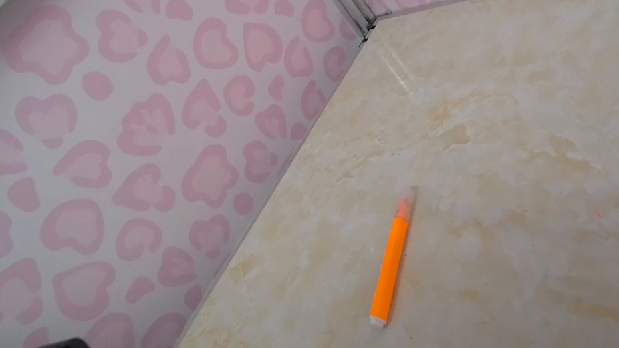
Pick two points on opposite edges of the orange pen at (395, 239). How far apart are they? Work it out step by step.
Actual size ≈ 13.4 cm
Edge pixels: (377, 326), (406, 189)
Size in the image = √((406 − 377)² + (326 − 189)²) = 140 px
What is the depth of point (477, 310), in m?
0.35
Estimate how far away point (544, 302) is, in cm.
31.9
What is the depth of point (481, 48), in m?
0.54
